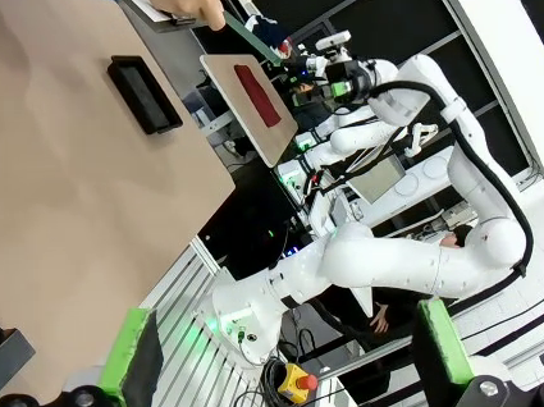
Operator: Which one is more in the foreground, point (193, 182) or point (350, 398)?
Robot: point (193, 182)
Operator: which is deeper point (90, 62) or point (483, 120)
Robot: point (483, 120)
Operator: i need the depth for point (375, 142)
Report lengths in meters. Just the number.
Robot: 2.04
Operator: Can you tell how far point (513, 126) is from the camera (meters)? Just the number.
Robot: 4.51
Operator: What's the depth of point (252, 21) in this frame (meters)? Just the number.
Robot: 4.13
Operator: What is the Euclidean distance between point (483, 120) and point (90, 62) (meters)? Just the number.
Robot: 4.63
